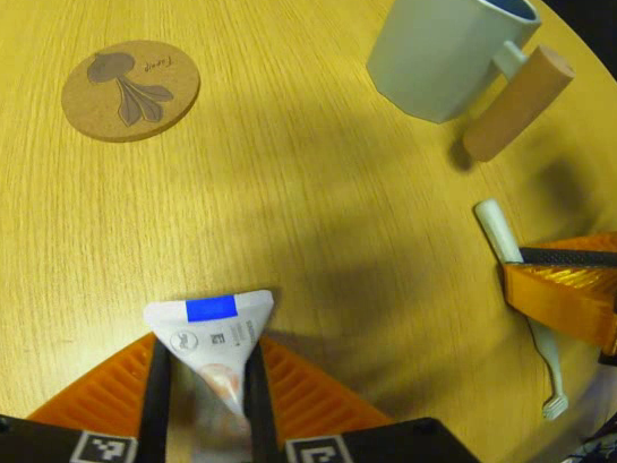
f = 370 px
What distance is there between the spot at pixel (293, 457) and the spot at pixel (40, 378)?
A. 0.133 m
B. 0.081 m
A. 0.133 m

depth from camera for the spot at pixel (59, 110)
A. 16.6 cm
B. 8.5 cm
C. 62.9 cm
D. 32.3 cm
A. 16.6 cm

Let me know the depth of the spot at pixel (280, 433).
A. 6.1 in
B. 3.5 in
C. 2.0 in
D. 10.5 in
B. 3.5 in

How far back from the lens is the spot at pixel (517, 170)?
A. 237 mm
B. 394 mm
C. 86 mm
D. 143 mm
A. 237 mm

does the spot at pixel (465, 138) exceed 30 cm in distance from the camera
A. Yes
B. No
B. No

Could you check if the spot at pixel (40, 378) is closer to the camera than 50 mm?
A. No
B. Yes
A. No

